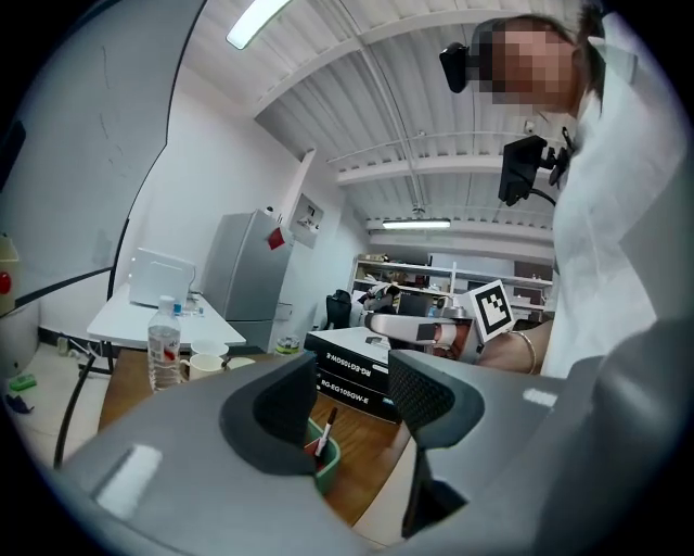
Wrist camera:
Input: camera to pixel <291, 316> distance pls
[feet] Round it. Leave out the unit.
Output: 7
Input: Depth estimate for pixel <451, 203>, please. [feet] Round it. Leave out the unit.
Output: 8
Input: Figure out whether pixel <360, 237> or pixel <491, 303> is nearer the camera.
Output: pixel <491, 303>
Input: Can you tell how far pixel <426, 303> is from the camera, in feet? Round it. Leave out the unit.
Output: 8
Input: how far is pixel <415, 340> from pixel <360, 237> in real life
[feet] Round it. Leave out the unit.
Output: 12
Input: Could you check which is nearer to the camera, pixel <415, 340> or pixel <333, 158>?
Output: pixel <415, 340>
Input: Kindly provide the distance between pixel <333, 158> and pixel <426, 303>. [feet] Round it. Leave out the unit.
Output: 9
